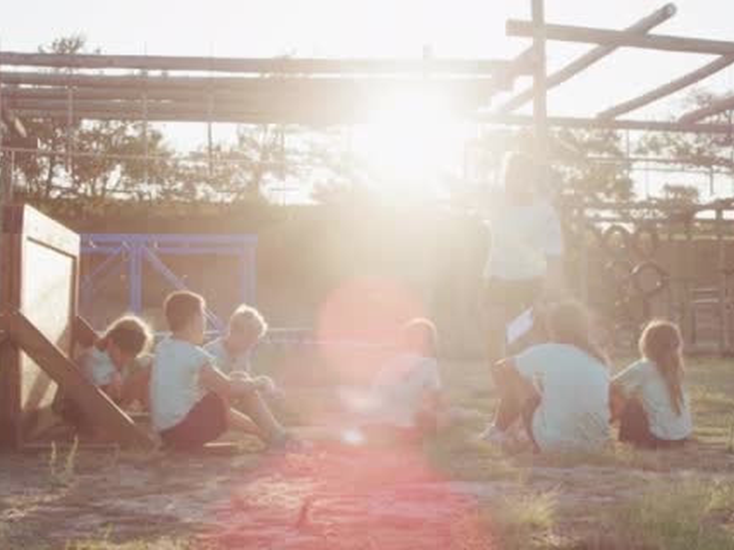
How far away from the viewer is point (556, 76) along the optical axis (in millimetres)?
14588

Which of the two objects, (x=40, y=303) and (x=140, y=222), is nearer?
(x=40, y=303)

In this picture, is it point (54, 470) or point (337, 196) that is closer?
point (54, 470)

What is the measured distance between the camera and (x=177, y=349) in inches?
263

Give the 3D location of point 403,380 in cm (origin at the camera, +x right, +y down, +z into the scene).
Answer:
(23, 67, 750)

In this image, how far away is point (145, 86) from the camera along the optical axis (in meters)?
14.4

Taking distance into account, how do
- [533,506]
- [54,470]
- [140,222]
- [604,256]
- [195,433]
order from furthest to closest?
1. [140,222]
2. [604,256]
3. [195,433]
4. [54,470]
5. [533,506]

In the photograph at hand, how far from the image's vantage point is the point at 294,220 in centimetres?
2963

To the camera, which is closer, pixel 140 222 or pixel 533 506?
pixel 533 506

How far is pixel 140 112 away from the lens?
52.1 ft

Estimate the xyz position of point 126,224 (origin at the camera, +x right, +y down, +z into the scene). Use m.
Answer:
(-5.94, -1.25, 29.25)

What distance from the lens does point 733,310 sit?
60.4 ft

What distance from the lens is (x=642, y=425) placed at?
7.01 m

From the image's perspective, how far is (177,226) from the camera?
2964cm

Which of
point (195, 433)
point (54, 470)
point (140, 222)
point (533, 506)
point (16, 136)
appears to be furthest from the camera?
point (140, 222)

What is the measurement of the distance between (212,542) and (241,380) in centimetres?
260

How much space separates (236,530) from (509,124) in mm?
12591

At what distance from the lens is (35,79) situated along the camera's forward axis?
47.1 feet

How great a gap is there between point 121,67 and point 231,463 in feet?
27.8

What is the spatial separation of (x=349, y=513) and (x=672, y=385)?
3008 millimetres

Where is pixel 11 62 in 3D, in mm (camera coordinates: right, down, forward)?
(-4101, -2448, 13697)

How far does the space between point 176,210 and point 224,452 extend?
82.4 feet

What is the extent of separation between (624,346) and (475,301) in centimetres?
302
